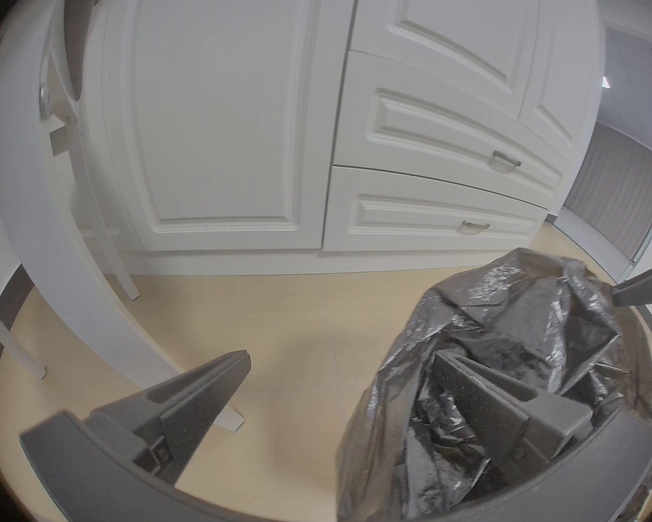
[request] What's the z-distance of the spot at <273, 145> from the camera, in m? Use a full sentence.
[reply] The spot at <273, 145> appears at a camera distance of 0.281 meters.
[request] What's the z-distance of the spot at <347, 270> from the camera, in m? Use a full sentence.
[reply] The spot at <347, 270> appears at a camera distance of 0.495 meters.
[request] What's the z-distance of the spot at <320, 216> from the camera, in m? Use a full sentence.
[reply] The spot at <320, 216> appears at a camera distance of 0.377 meters.
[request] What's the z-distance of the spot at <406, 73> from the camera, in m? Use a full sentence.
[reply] The spot at <406, 73> appears at a camera distance of 0.222 meters.
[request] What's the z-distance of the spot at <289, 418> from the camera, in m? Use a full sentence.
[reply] The spot at <289, 418> appears at a camera distance of 0.254 meters.
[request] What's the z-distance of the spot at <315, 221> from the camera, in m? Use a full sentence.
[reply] The spot at <315, 221> appears at a camera distance of 0.383 meters.
